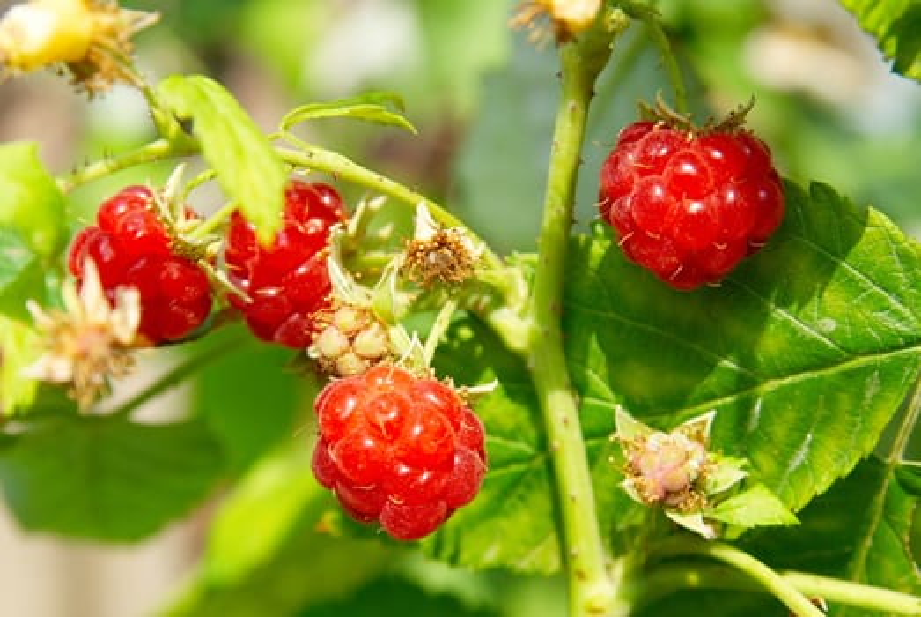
Give me the width of the ripe red raspberry near 689,200, please. Give it in inches.

0.8 inches

From where this photo was taken, how far away is the sunlit leaf near 698,358 (inches)?

10.6 inches

From this vantage point, how far off is the ripe red raspberry near 689,200 (inches)?

9.9 inches

